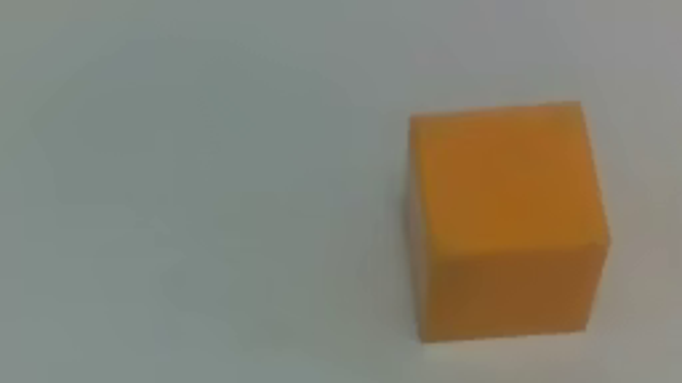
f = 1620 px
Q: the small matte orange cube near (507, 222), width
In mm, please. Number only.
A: 45
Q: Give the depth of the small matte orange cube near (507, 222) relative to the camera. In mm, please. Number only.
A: 362
